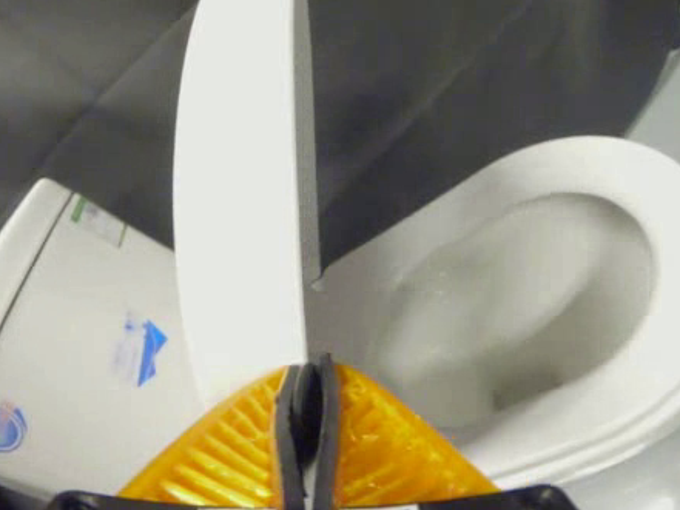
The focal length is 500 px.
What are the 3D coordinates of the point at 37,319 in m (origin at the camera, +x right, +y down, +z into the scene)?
(-0.253, 0.074, 0.374)

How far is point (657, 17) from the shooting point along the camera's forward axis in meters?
0.76

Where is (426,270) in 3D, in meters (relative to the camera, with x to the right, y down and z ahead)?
(0.080, 0.018, 0.468)

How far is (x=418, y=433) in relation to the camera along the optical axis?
0.361 feet

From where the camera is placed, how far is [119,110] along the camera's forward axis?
598 millimetres

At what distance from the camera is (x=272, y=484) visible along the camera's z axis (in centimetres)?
9.2

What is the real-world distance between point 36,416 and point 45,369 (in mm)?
50

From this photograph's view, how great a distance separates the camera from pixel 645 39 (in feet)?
2.51

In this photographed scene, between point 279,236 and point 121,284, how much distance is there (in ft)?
1.30

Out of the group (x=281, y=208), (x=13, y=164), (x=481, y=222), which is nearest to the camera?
(x=281, y=208)

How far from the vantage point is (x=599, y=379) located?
308 millimetres

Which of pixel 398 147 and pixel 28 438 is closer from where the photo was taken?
pixel 28 438

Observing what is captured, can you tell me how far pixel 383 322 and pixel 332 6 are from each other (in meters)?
0.47

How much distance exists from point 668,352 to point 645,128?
0.74m

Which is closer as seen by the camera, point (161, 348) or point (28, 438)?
point (28, 438)

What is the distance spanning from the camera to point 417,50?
2.192 feet

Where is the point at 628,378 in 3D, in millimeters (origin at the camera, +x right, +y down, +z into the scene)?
(191, 103, 292)

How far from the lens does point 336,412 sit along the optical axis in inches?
4.62

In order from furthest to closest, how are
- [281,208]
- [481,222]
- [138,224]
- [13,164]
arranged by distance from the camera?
[138,224], [13,164], [481,222], [281,208]

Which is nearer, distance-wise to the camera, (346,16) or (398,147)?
(346,16)

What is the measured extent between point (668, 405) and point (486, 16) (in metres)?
0.67

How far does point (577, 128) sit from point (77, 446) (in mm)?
913

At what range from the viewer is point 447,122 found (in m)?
0.74
